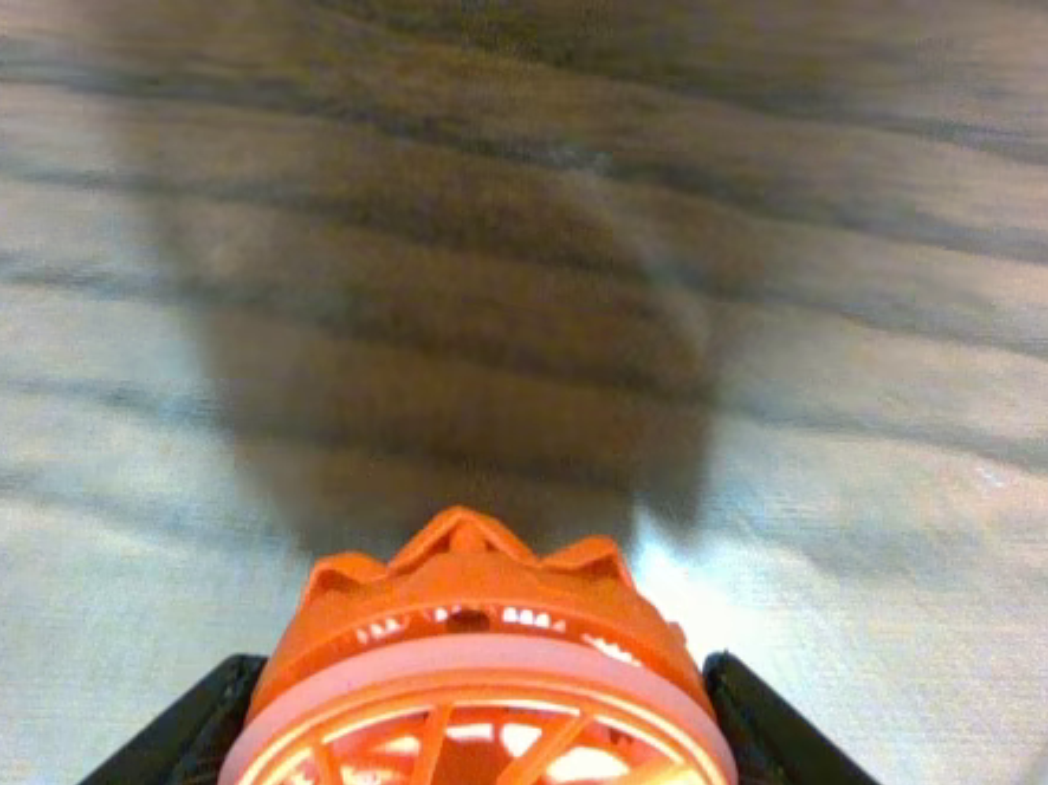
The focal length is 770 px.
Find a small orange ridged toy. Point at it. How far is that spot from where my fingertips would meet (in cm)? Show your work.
Where the fingertips would meet: at (458, 698), depth ≈ 9.5 cm
Small orange ridged toy: at (479, 719), depth ≈ 6.5 cm
Forward = object depth − fingertip depth = 6.5 − 9.5 = -3.0 cm
Right of the fingertips ≈ 0.2 cm
Down from the fingertips ≈ -0.9 cm
Straight-line distance = √(forward² + right² + down²) = √((-3.0)² + 0.2² + (-0.9)²) = 3.1 cm
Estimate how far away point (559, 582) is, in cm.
7.4
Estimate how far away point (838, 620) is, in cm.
11.2
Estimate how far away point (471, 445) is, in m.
0.095
